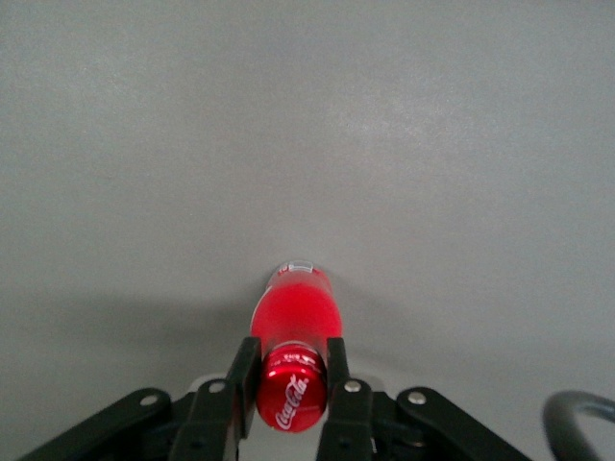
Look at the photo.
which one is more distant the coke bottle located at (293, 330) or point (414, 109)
It would be point (414, 109).
